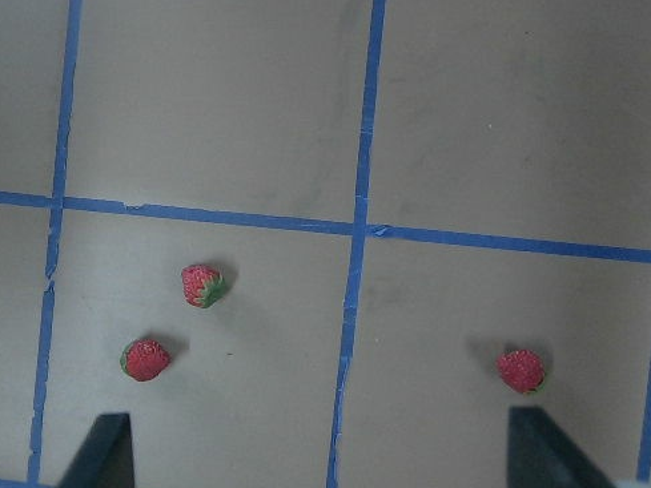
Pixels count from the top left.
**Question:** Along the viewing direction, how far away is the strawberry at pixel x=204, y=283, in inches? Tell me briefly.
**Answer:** Along the camera's viewing axis, the strawberry at pixel x=204, y=283 is 18.4 inches out.

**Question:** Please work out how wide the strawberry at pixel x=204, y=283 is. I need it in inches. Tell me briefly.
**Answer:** Side to side, the width of the strawberry at pixel x=204, y=283 is about 1.2 inches.

